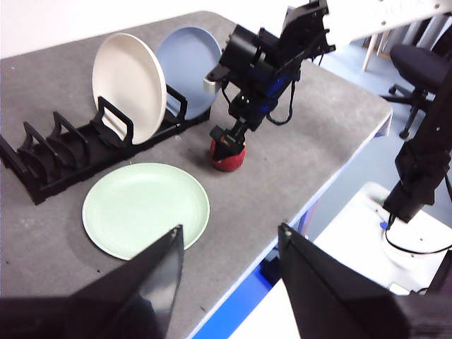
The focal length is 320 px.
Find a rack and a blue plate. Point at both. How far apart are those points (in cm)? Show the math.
Rack: pixel (51, 164), depth ≈ 55.6 cm
Blue plate: pixel (188, 52), depth ≈ 70.6 cm
Offset in the image plane ≈ 33.0 cm
Depth offset = 70.6 − 55.6 = 15.0 cm
Straight-line distance = √(offset in the image plane² + depth offset²) = √(33.0² + 15.0²) = 36.2 cm
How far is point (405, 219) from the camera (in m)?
0.626
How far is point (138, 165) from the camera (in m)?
0.582
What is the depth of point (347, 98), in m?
0.938
